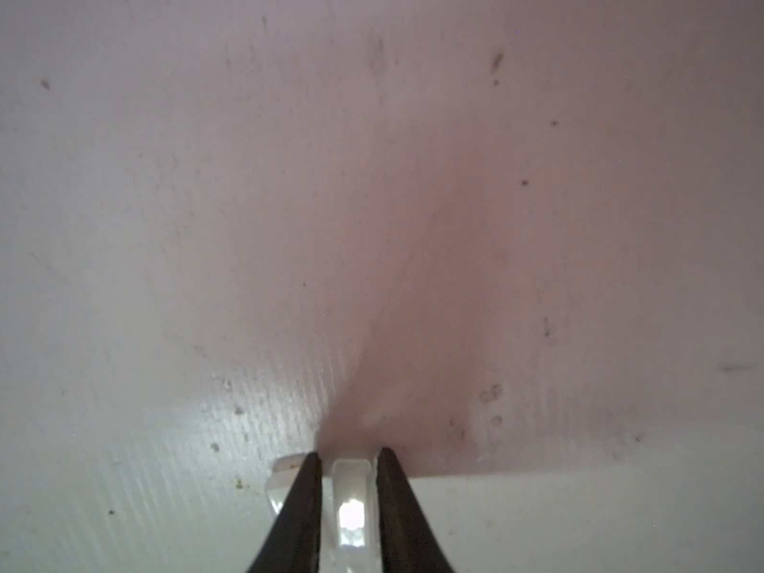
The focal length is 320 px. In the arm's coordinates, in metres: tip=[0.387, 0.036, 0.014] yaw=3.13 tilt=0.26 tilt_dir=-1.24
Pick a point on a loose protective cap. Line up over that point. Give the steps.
Loose protective cap: pixel (352, 495)
Where the gripper would land: (354, 468)
Error right in the picture ≈ -0.001 m
Error up in the picture ≈ -0.007 m
Picture right, in the arm's axes = (cos(yaw), sin(yaw)) = (cos(3.13), sin(3.13)) = (-1.000, 0.012)
Picture up, in the arm's axes = (-sin(yaw), cos(yaw)) = (-0.012, -1.000)
Move = error right × picture right + error up × picture up = -0.001 × (-1.000, 0.012) + (-0.007) × (-0.012, -1.000) = (0.001, 0.007) m
Target = tip + move = (0.387, 0.036) + (0.001, 0.007) = (0.388, 0.043) m
Distance to move = √(0.001² + 0.007²) = 0.007 m
Lined up before moving (within 0.02 m)? 0.007 < 0.02, so yes
